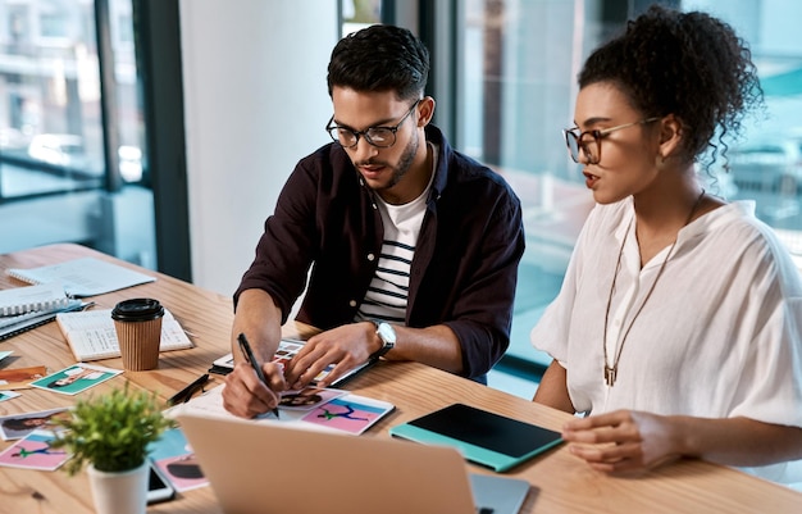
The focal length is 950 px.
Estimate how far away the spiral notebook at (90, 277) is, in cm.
231.1
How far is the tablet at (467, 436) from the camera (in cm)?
141.7
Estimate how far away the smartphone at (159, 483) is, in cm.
126.6
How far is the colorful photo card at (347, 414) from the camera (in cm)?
150.3
